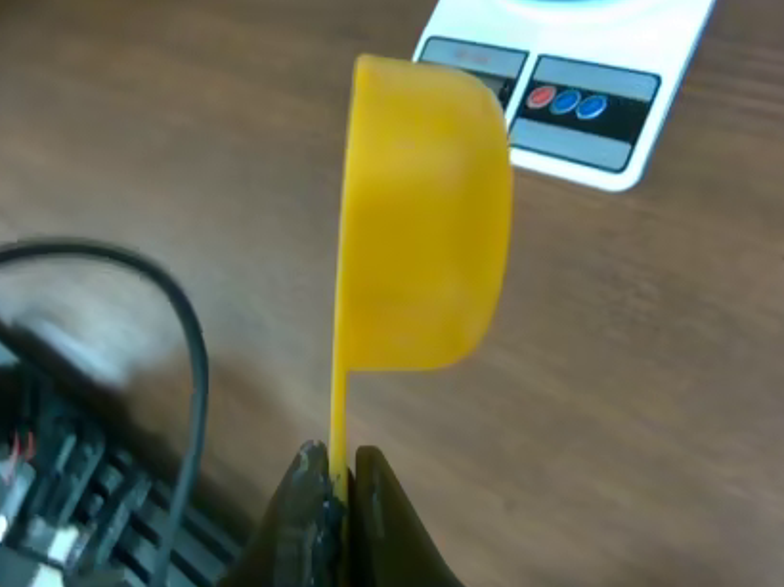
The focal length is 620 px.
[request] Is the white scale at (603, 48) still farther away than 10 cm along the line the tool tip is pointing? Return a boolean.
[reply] True
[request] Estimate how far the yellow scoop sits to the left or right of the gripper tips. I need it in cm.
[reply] Right 1.2 cm.
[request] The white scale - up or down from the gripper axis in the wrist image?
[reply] Up.
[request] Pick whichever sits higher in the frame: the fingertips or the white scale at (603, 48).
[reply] The white scale at (603, 48).
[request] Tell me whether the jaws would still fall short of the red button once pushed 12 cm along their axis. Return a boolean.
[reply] True
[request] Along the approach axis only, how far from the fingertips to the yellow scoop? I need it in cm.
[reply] 2.4 cm.
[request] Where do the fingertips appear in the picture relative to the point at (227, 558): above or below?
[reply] Above.
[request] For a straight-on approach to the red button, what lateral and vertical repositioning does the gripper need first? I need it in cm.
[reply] Right 10.7 cm, up 0.5 cm.
